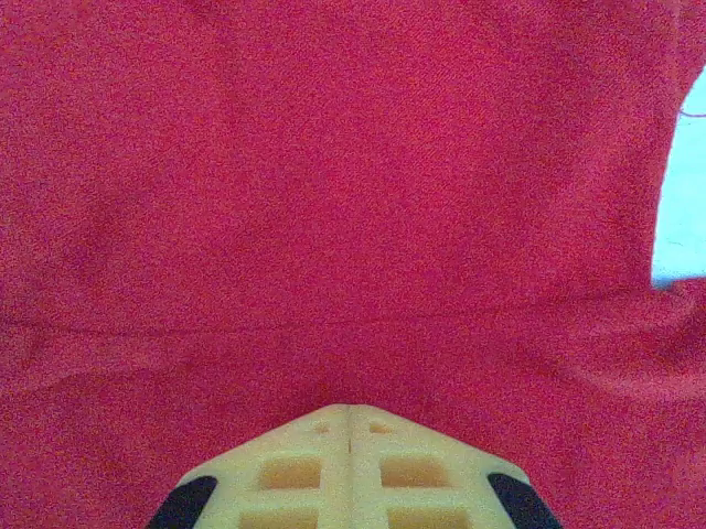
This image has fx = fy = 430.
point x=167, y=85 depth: 9.8 cm
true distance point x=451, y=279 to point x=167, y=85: 7.9 cm
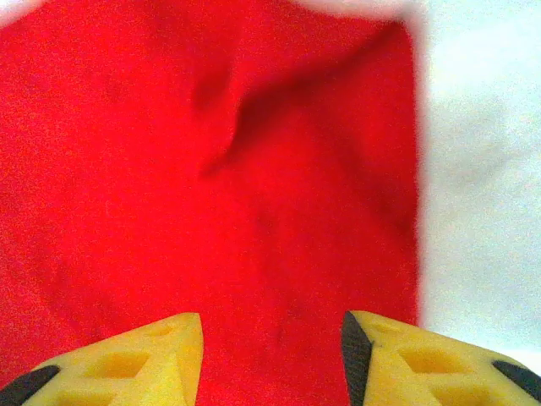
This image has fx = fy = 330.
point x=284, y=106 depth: 14.1 cm
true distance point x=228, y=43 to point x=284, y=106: 3.7 cm
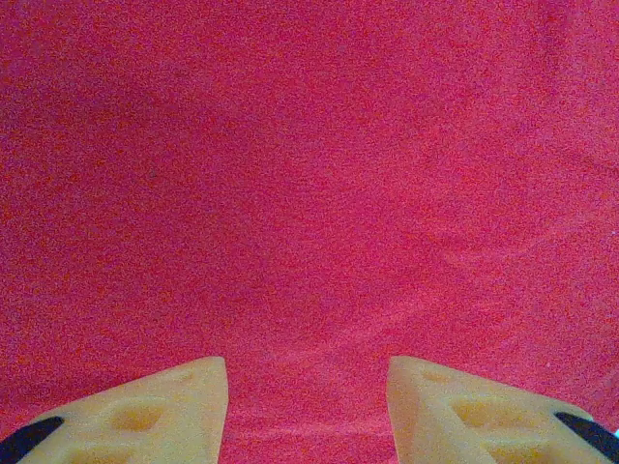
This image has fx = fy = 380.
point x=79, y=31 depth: 10.7 cm
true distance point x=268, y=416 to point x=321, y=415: 2.8 cm
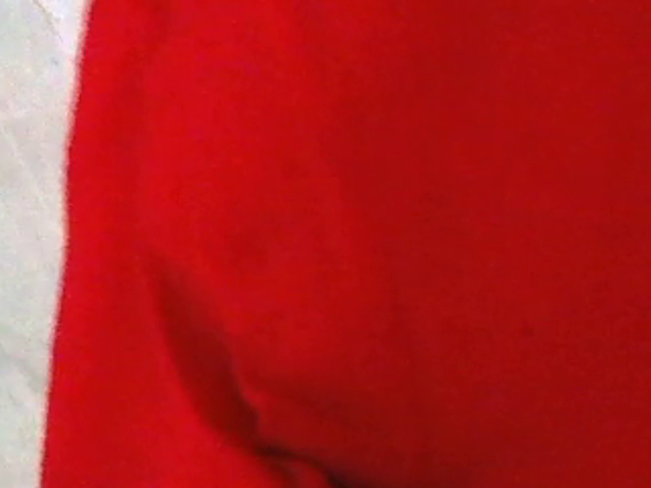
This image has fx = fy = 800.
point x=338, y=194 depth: 9.7 cm
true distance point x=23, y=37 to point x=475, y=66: 9.0 cm
